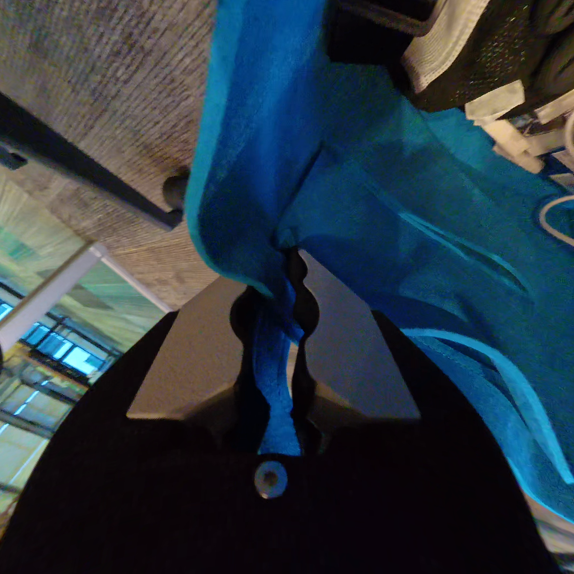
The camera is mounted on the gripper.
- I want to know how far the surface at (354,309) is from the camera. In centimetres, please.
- about 9.6 cm
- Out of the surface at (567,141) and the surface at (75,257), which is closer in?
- the surface at (567,141)
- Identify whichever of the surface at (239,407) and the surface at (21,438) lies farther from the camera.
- the surface at (21,438)
